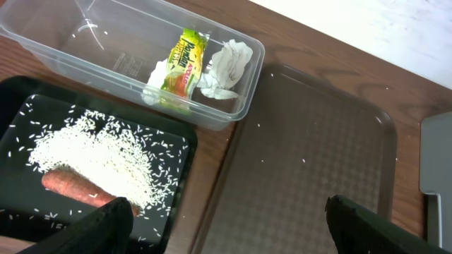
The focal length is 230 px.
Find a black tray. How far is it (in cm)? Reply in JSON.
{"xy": [20, 106], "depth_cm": 33.1}
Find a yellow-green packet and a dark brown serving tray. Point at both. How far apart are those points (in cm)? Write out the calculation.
Yellow-green packet: pixel (185, 60), depth ≈ 35.6 cm
Dark brown serving tray: pixel (318, 141), depth ≈ 41.5 cm
Offset in the image plane ≈ 26.5 cm
Depth offset = 41.5 − 35.6 = 5.9 cm
Straight-line distance = √(offset in the image plane² + depth offset²) = √(26.5² + 5.9²) = 27.1 cm
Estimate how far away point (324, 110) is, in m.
0.44
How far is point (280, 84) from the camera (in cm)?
43.4
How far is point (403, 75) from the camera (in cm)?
51.3
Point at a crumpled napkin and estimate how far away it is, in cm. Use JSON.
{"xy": [226, 67], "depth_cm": 35.6}
